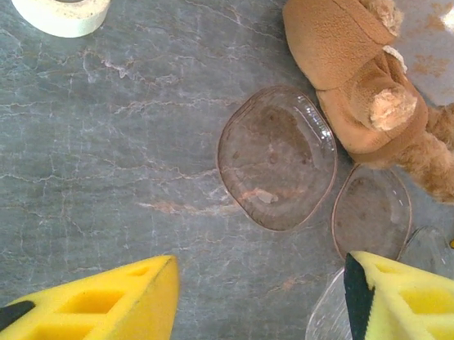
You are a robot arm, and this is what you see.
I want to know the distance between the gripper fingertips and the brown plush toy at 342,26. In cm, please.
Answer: It measures 27.7 centimeters.
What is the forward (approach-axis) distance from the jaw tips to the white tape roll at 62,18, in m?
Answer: 0.171 meters.
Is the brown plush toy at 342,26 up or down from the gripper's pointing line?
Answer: Move the gripper up.
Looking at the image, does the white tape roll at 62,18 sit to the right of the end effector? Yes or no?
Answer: No.
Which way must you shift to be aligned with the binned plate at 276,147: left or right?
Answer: For the binned plate at 276,147, it's right.
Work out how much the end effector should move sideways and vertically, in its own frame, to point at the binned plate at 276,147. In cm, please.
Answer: The in-plane displacement from the gripper axis to the binned plate at 276,147 amounts to 1.6 centimeters to the right and 8.1 centimeters down.
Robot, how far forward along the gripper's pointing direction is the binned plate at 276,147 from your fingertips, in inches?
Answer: 10.0 inches ahead.
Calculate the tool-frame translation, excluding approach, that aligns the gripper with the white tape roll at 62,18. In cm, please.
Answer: Move the gripper 14.1 centimeters to the left and 5.8 centimeters up.
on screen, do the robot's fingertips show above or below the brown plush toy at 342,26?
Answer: The robot's fingertips appear below the brown plush toy at 342,26 in the image.
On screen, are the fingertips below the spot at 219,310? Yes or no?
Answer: No.
